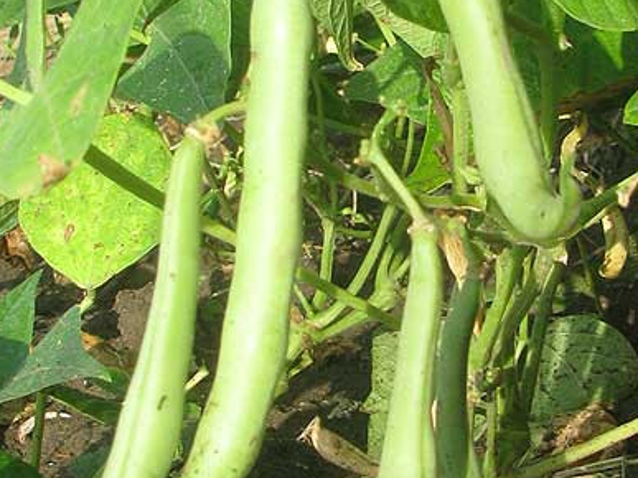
How far from the green stem @ 539,333 is the green leaf @ 68,83 (millimeters)? Just the number.
Answer:
244
Compared with the green leaf @ 68,83, is the green stem @ 539,333 closer to the camera?
Answer:
no
What's the distance from my viewpoint to the green bean pod @ 258,220 (millimeters)? Just the number.
Answer:
333
What is the depth value of point 175,251 (millimeters)? Just the number.
Answer:
340
Camera distance of point 495,162 (millimeters)? Just the number.
Answer:
334
How far does point 264,23 lie from the point of view of this shot (millimeters)? Just the number.
Answer:
338
In three-dimensional space, how far apart are point 175,251 and the green bean pod @ 258,220 (millimeters)? Just the number.
Answer:
18
How far from point 264,23 is point 455,366 (millimeters)? Just the number.
Answer:
80
